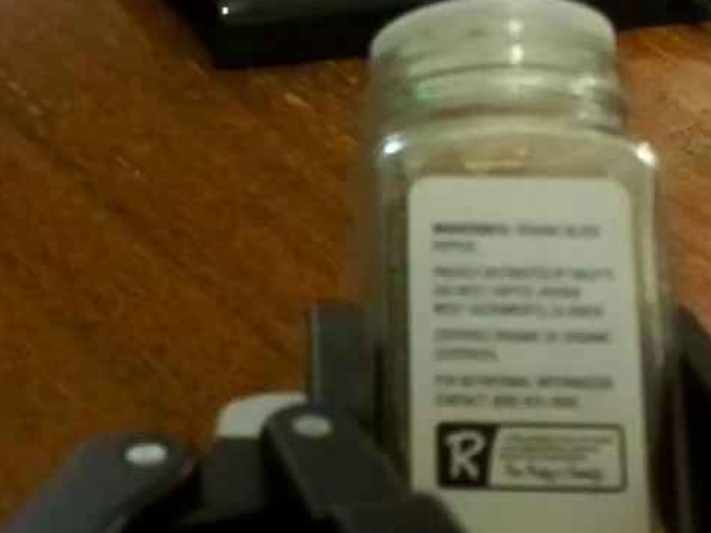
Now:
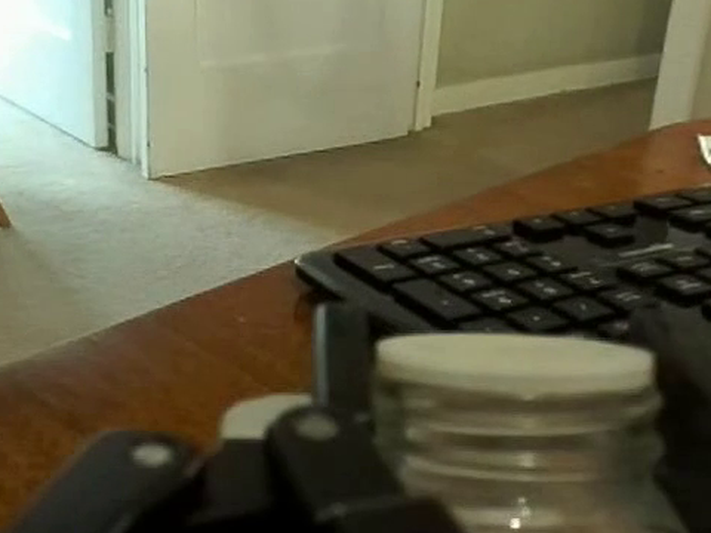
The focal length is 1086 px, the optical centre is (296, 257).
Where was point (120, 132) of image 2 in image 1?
out of view
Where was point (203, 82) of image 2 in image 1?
out of view
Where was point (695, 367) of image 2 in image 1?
on the gripper
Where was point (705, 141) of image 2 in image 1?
out of view
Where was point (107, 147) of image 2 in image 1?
out of view
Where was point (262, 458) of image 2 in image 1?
on the gripper
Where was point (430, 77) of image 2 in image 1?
out of view
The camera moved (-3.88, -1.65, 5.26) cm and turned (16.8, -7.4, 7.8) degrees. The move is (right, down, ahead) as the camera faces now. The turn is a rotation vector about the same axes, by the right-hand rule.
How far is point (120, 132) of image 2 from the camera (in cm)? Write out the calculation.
In image 1: out of view, so can't triangulate
Depth by eye ≈ 297.4 cm
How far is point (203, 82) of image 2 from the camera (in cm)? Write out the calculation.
In image 1: out of view, so can't triangulate
Depth by eye ≈ 285.9 cm
